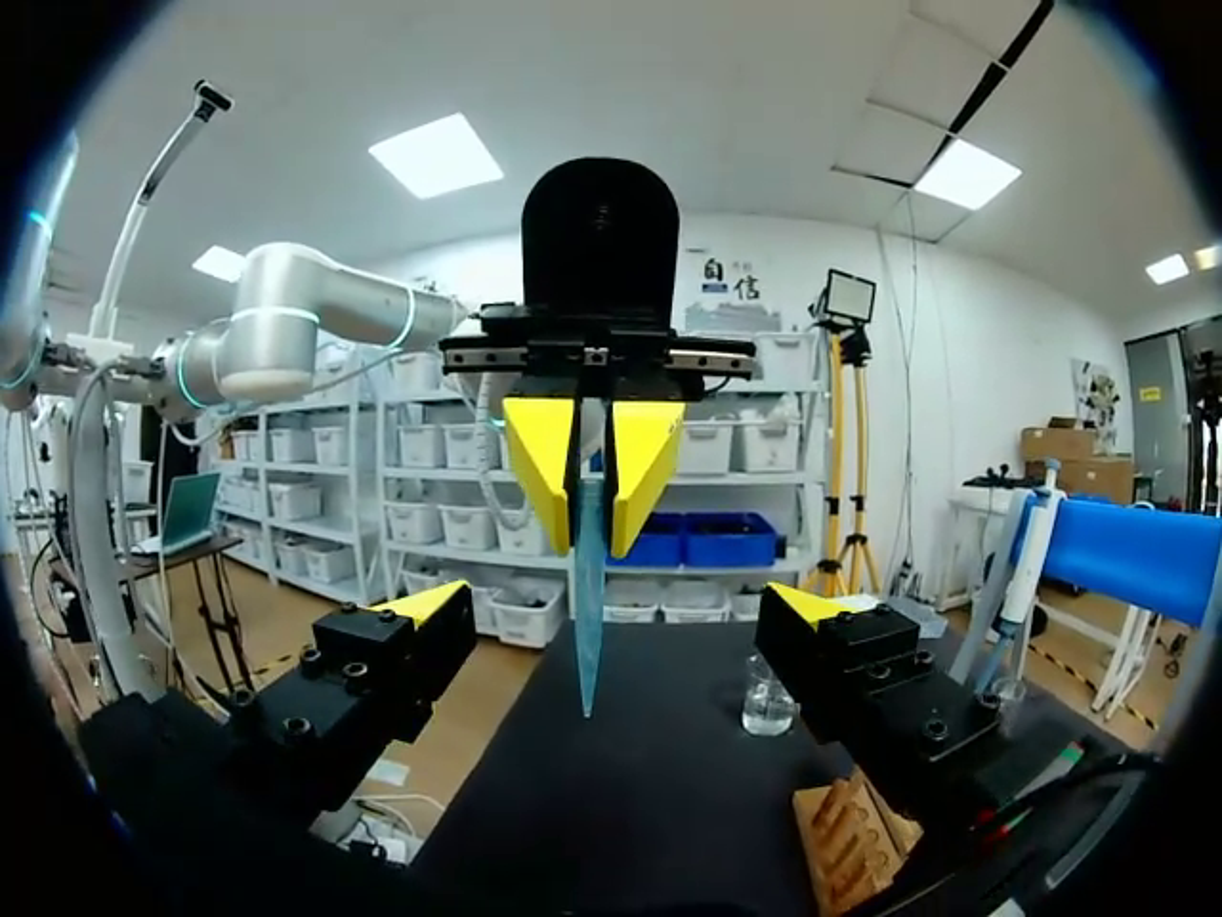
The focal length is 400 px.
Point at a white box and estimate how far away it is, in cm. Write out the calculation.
Location: (707, 440)
Endpoints: (704, 421), (704, 474)
Apparent size = 474 − 421 = 53 px
Real size ≈ 23.2 cm
Distance from the camera = focal length × real size ÷ apparent size = 400 × 23.2 ÷ 53 = 175.1 cm
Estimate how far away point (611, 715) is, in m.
0.41
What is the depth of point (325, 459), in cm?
206.0
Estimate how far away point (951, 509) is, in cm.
204.8
